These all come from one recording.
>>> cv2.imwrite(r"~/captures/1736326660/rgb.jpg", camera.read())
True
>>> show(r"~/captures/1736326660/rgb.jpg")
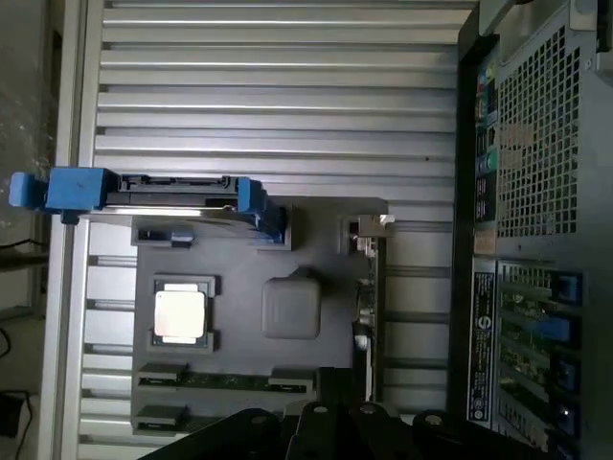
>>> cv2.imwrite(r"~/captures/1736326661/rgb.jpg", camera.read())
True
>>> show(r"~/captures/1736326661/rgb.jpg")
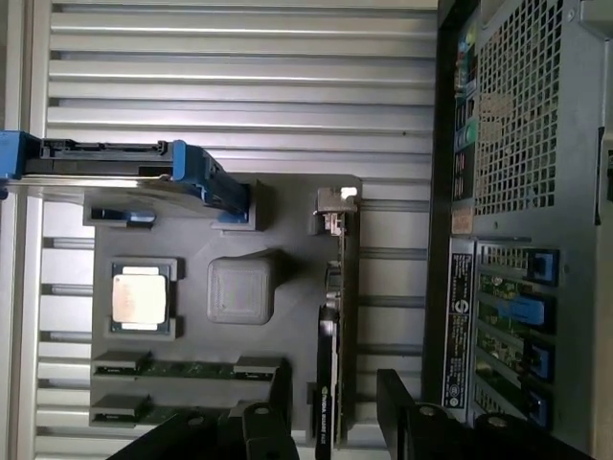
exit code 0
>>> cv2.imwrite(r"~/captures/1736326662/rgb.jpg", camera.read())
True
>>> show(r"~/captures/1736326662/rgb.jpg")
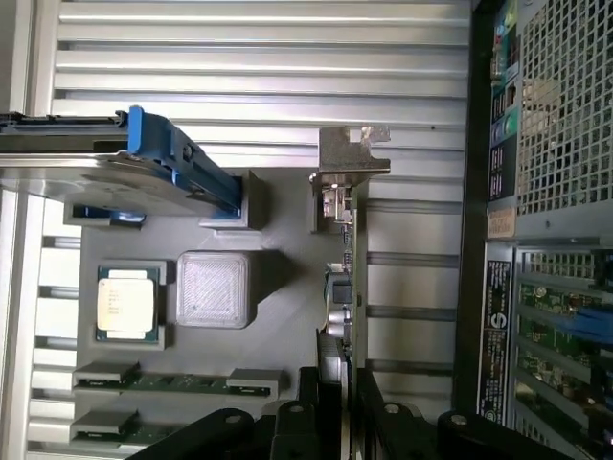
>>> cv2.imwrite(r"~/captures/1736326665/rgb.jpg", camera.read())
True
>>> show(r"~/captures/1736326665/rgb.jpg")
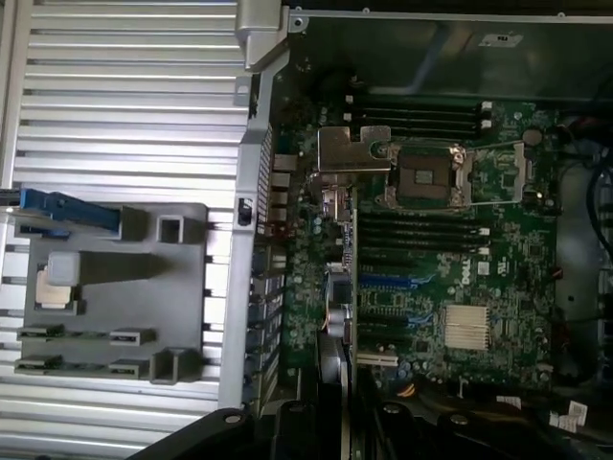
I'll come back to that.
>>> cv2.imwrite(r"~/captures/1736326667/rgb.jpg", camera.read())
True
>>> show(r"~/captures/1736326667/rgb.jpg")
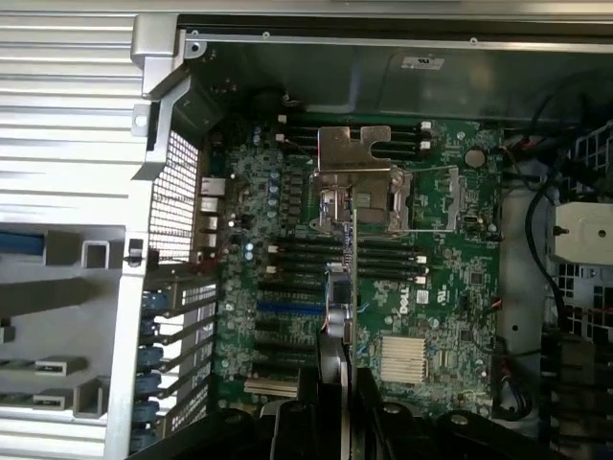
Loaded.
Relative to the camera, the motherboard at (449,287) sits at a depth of 38.0 centimetres.
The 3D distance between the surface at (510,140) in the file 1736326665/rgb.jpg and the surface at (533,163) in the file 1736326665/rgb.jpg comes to 3.5 centimetres.
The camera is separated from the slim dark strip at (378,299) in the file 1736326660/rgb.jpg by 24.6 centimetres.
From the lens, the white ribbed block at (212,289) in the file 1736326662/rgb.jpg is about 12.8 centimetres away.
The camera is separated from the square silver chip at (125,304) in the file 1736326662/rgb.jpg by 25.6 centimetres.
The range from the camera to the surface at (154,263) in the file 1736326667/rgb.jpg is 26.3 centimetres.
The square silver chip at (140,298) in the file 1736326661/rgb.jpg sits 28.8 centimetres from the camera.
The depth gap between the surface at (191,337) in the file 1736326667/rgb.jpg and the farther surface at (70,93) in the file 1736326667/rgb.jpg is 10.9 centimetres.
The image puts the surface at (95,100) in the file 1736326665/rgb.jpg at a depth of 46.1 centimetres.
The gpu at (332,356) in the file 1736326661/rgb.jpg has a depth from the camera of 22.6 centimetres.
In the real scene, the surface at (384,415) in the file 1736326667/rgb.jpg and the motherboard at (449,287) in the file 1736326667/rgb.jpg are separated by 30.7 centimetres, point to point.
